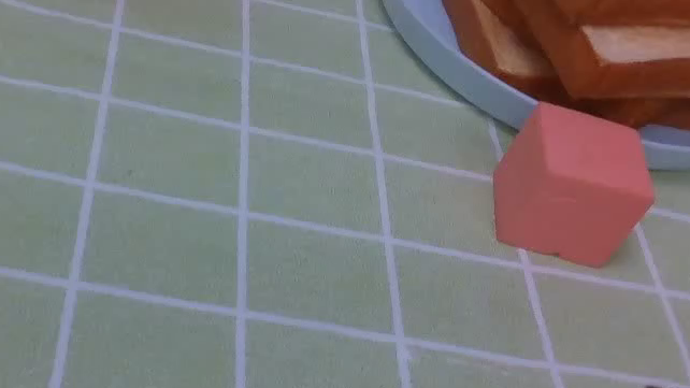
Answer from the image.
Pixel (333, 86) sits 35.9 cm from the camera.
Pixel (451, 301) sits 30.2 cm from the camera.
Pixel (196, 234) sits 28.6 cm from the camera.
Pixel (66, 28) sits 33.1 cm from the camera.
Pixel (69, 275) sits 25.9 cm from the camera.
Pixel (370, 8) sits 40.4 cm from the camera.
